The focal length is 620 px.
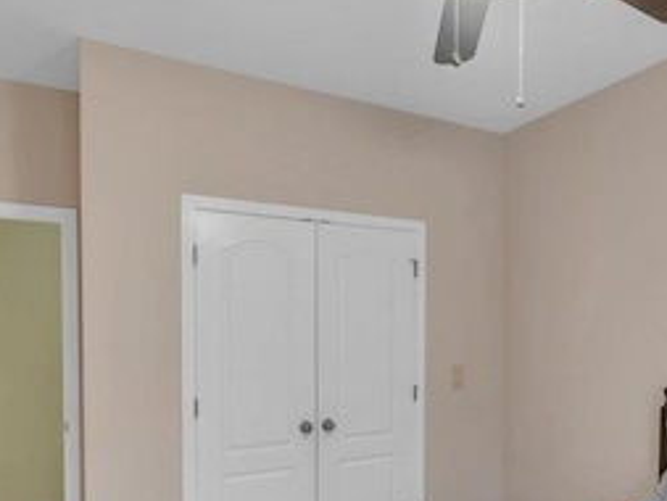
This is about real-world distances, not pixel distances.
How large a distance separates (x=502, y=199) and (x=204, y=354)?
2111 mm

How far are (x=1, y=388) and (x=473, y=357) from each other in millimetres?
3277

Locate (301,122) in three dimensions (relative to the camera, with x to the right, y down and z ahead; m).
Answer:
(-0.11, -0.66, 3.57)

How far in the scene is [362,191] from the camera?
3.66m

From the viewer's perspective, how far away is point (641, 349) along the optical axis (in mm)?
2859

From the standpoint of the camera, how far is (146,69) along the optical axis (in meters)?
3.29

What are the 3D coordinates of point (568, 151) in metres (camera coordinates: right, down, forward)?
(1.39, -0.56, 3.49)

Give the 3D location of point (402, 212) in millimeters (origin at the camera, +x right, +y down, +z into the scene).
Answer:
(451, -207, 3746)

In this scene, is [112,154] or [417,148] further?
[417,148]

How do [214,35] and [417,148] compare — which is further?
[417,148]

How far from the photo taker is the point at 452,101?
3.58 metres

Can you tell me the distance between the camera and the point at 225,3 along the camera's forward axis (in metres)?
2.76

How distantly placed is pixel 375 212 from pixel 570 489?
1974 millimetres

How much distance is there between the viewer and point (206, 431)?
3.20m

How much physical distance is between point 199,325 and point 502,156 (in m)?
2.19

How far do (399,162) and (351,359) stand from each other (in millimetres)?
1203

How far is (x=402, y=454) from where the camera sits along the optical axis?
11.8ft

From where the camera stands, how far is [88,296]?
3079mm

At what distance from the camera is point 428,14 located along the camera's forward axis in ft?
8.68

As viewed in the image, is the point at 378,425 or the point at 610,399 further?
the point at 378,425

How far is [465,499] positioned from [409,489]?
432 mm
